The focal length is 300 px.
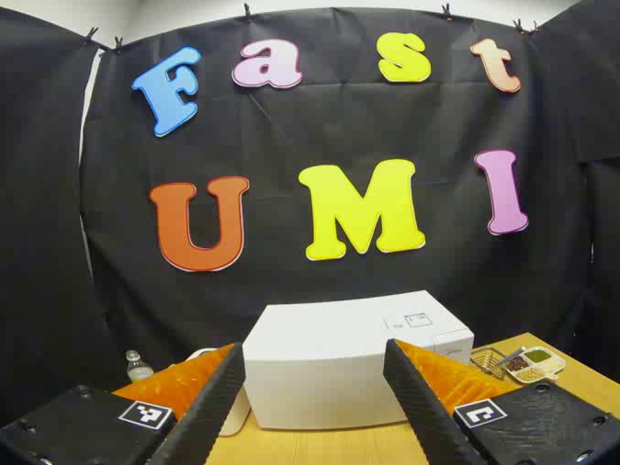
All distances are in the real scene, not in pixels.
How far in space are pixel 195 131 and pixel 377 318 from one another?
2.373 feet

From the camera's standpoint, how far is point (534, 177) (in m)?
0.721

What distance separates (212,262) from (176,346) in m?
0.333

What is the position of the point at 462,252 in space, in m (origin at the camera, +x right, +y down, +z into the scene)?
(0.432, 0.069, 0.755)

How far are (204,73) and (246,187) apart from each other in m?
0.449

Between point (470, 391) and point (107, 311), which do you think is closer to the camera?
point (470, 391)

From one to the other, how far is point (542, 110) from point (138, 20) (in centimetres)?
162.2

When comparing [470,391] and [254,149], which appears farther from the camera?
[254,149]

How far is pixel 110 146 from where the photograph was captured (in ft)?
2.356

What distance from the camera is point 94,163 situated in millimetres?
704

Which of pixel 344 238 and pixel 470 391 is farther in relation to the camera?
pixel 344 238

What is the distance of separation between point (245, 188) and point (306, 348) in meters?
0.505

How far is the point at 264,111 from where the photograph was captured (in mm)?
761

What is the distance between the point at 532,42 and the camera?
2.229 feet

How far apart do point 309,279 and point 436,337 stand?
0.428m

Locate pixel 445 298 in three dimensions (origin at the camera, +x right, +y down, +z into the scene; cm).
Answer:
(38.6, 21.9, 75.9)

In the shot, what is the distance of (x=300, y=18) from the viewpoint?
74.0 centimetres

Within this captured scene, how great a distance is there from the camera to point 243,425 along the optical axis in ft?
1.521

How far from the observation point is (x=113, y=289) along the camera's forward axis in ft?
2.394

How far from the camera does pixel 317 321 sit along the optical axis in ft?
1.760

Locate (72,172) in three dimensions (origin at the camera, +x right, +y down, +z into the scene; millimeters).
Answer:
(-722, -189, 652)
